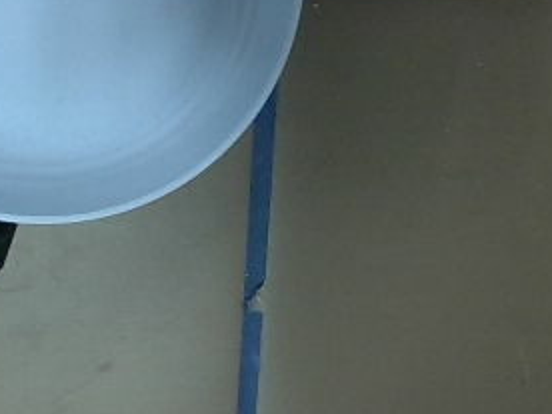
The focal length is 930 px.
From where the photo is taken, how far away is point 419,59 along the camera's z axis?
1.399 feet

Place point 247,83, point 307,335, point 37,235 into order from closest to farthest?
point 247,83 < point 37,235 < point 307,335

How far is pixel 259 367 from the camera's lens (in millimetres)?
463

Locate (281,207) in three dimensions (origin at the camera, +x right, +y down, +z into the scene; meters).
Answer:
(0.002, 0.000, 0.437)

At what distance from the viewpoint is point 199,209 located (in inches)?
16.94

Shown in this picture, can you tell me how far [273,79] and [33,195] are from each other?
0.103m

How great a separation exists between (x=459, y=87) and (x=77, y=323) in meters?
0.210

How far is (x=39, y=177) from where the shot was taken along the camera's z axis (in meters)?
0.355

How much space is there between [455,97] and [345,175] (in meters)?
0.061

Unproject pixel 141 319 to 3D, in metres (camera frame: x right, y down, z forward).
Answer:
(-0.065, 0.054, 0.442)

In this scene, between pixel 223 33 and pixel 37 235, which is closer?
pixel 223 33

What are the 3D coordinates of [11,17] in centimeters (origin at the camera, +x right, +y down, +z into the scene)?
(-10.7, -7.7, 36.2)

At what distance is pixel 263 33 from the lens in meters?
0.365

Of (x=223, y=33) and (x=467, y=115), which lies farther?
(x=467, y=115)

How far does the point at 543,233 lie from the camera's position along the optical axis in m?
0.467

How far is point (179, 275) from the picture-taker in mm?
439

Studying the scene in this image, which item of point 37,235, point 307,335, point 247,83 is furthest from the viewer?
point 307,335

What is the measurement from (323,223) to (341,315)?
49mm

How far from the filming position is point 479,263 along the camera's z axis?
0.466 m

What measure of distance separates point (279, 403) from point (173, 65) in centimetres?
18.8

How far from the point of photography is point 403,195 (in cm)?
44.7

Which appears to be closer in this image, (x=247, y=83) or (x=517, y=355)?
(x=247, y=83)

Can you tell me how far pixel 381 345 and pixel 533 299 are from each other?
0.079 m
